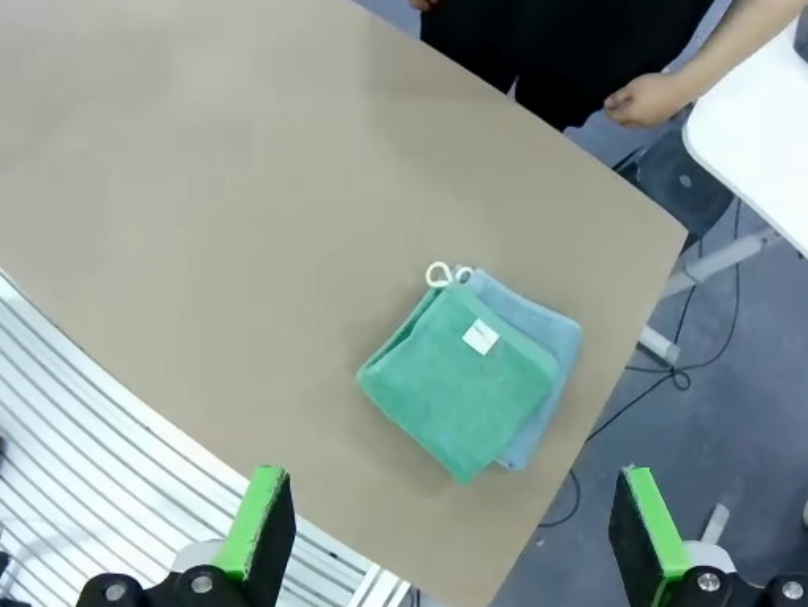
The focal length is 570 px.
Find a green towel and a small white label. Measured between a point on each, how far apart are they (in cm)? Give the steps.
Green towel: pixel (457, 377), depth ≈ 61.2 cm
Small white label: pixel (480, 338), depth ≈ 63.7 cm
Offset across the image ≈ 4.9 cm
Depth offset = 63.7 - 61.2 = 2.5 cm
Straight-line distance = √(offset across the image² + depth offset²) = √(4.9² + 2.5²) = 5.5 cm
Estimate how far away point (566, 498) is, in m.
1.552
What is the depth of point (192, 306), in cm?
61.0
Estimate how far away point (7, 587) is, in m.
0.580
